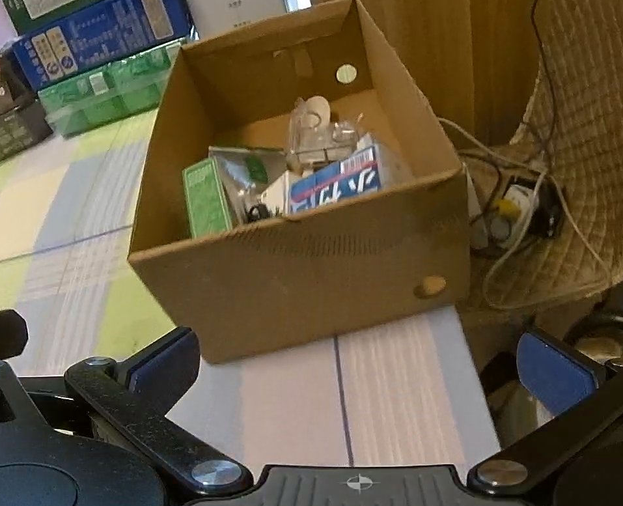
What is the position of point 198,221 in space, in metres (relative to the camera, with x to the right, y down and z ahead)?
(-0.082, -0.022, 0.347)

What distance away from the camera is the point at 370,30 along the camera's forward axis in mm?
452

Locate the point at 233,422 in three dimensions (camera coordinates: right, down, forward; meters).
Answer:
(-0.059, 0.125, 0.343)

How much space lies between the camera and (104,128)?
703 mm

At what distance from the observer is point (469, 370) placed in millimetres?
322

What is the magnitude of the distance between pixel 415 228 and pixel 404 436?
138 mm

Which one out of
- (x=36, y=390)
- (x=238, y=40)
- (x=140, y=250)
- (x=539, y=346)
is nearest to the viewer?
(x=36, y=390)

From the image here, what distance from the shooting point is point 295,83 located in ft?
1.837

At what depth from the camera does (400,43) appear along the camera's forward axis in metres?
0.866

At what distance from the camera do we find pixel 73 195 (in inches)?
23.67

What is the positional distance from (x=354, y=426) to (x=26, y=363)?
13.25 inches

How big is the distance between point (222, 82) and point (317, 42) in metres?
0.122

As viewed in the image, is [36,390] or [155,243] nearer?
[36,390]

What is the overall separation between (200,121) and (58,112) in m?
0.315

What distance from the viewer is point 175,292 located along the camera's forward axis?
311mm

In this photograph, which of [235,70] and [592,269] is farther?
[592,269]

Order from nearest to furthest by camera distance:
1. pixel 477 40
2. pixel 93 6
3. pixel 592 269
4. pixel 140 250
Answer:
pixel 140 250, pixel 93 6, pixel 592 269, pixel 477 40

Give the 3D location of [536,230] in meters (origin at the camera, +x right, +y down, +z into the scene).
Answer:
(0.381, -0.034, 0.770)

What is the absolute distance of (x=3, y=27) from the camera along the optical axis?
1.411m

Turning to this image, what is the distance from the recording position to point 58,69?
632 millimetres

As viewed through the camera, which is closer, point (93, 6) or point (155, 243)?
point (155, 243)

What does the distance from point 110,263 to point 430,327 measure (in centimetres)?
33.8

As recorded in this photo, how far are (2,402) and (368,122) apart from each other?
51.4 centimetres
